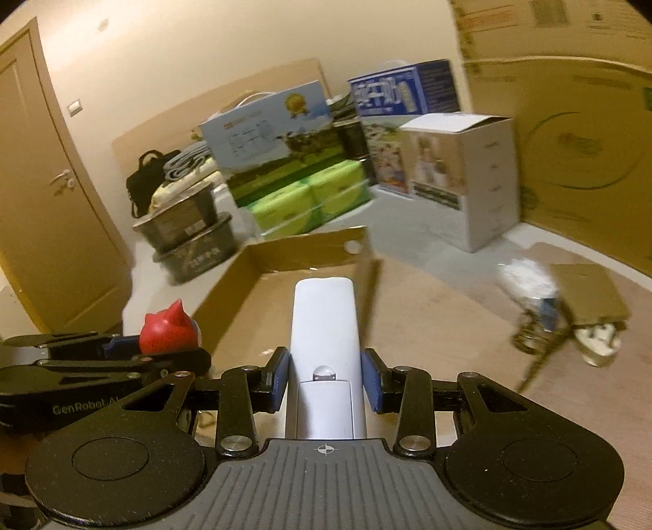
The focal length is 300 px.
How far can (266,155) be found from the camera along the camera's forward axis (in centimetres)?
58.4

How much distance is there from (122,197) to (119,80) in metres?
0.689

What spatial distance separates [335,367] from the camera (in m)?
0.135

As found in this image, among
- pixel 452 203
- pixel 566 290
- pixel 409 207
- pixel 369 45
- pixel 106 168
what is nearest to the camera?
pixel 566 290

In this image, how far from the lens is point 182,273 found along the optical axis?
0.630 metres

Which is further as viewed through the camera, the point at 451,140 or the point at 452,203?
the point at 452,203

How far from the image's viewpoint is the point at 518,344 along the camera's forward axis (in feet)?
0.875

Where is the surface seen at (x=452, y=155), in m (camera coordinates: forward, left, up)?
(0.343, -0.165, 0.164)

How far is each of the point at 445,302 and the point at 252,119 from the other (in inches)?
19.38

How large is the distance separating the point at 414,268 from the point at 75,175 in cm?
179.5

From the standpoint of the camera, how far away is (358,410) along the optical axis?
0.393ft

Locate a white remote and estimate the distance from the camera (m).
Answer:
(325, 351), 0.143 m

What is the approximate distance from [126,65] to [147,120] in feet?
1.318

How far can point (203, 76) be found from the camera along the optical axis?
1331 mm

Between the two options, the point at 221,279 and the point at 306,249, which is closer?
the point at 221,279

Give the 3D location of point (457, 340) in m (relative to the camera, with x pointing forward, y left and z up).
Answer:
(0.306, -0.145, -0.062)

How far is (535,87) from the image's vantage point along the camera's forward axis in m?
0.273

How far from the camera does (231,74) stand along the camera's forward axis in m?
1.387
